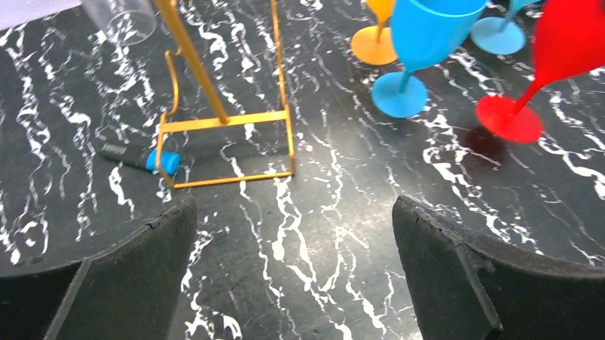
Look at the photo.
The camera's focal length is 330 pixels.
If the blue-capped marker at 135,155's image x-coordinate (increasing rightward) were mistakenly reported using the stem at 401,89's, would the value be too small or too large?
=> too large
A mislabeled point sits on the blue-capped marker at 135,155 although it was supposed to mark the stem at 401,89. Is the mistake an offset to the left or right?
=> left
